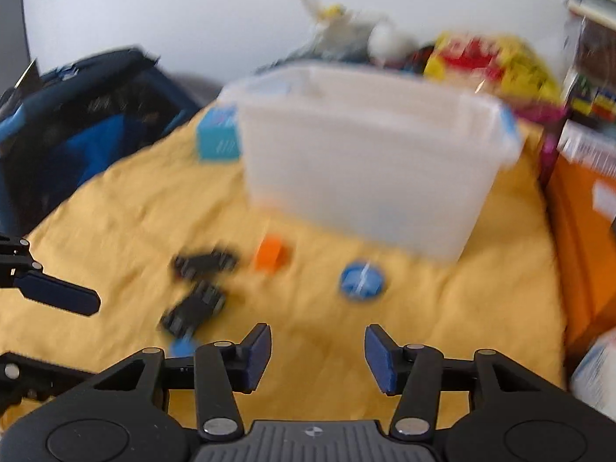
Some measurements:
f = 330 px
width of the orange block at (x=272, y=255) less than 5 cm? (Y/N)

Y

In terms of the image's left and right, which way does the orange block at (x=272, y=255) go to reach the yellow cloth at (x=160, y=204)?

left

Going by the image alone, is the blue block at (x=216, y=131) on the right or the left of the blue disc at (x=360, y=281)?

left

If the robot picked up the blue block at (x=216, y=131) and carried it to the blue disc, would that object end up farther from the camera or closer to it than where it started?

closer

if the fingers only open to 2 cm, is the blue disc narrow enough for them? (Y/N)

N

